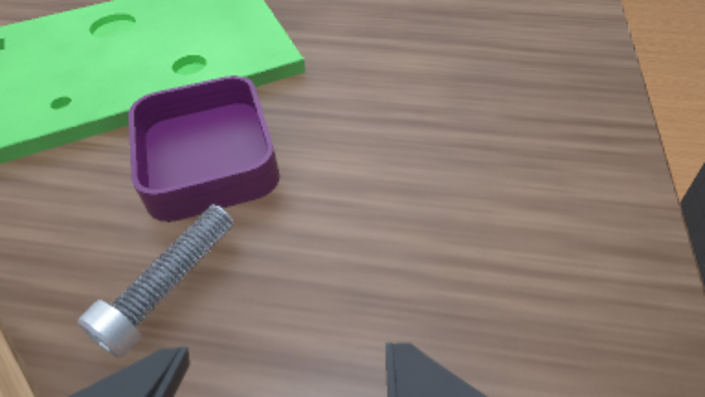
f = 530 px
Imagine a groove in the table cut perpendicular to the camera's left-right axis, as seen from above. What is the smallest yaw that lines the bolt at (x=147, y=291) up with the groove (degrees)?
37 degrees

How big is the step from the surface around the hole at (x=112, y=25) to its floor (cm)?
0.4 cm

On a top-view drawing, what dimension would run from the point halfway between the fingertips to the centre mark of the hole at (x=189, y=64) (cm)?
19.5 cm

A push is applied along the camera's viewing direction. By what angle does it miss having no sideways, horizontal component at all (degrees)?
40 degrees

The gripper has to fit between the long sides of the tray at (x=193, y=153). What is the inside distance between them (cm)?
5.1 cm

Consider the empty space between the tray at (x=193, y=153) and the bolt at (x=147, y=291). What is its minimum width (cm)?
0.8 cm

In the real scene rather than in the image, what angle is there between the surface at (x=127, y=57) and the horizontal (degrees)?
0 degrees

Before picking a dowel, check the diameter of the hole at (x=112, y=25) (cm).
2.5 cm

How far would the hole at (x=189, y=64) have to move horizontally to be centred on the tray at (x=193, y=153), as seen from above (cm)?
6.2 cm

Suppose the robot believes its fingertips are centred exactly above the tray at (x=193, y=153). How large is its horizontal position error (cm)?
13.3 cm

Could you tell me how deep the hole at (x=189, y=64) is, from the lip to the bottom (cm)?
0.5 cm

